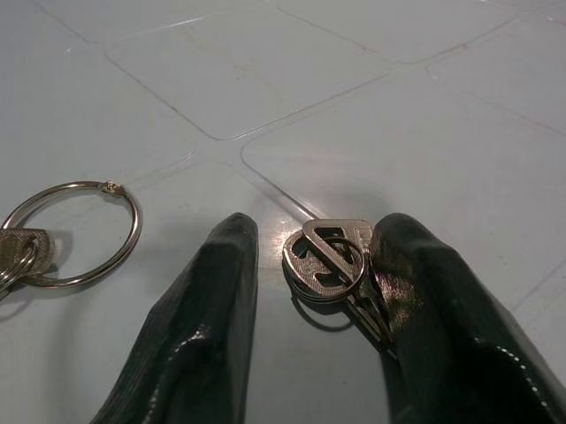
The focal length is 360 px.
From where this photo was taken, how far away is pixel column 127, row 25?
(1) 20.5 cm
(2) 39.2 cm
(1) 20.5 cm
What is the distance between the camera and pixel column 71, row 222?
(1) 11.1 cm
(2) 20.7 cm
(1) 11.1 cm
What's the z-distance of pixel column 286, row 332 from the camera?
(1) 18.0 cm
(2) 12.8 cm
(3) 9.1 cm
(3) 9.1 cm
